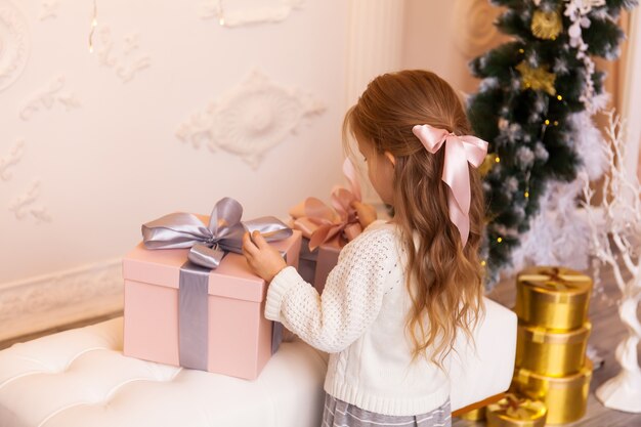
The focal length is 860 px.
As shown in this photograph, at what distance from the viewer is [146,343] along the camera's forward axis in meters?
1.88

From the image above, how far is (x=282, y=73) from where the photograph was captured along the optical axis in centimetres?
343

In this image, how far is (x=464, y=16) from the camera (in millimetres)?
3854

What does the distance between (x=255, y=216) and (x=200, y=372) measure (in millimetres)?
1709

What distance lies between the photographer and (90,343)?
1.95 metres

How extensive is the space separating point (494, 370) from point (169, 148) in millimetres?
1543

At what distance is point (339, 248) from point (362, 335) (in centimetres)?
35

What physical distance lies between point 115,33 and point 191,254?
1405 millimetres

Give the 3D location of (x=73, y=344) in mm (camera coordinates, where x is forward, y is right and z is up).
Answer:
(1921, -551, -292)

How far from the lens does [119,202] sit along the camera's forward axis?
313 centimetres

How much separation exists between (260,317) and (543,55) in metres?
1.46

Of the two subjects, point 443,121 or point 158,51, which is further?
point 158,51

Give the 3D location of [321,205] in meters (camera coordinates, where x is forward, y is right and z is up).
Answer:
(2.19, 0.00, 0.02)

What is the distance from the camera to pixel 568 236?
3297 millimetres

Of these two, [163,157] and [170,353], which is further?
[163,157]

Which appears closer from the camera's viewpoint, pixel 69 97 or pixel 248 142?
pixel 69 97

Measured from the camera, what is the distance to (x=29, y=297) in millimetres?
2998

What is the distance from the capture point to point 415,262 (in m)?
1.70

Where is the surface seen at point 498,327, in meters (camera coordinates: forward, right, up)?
(2.23, 0.46, -0.29)

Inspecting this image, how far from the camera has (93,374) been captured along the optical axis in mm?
1795

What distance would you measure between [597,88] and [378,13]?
1131 mm

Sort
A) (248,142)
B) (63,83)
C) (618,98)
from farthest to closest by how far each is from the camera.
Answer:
(618,98)
(248,142)
(63,83)

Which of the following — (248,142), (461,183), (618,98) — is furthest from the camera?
(618,98)
